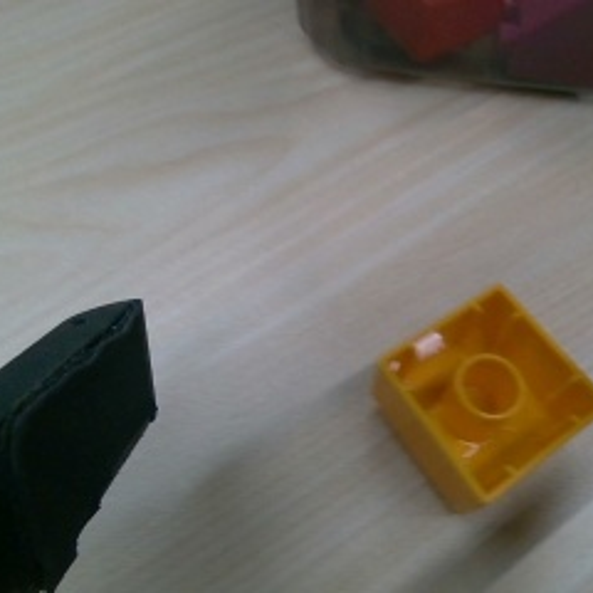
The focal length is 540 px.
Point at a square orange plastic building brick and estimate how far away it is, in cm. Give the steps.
Location: (487, 399)
Edge pixels: (434, 327), (538, 466)
Size in pixels = √((538 - 434)² + (466 - 327)²) = 174 px
True size ≈ 3.3 cm
Distance from the camera = focal length · true size / size in pixels = 540 · 3.3 / 174 = 10.2 cm
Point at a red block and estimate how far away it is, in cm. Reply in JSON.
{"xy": [433, 25], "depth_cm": 15.7}
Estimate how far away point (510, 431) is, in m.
0.109
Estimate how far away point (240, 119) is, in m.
0.164
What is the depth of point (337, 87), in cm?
17.2
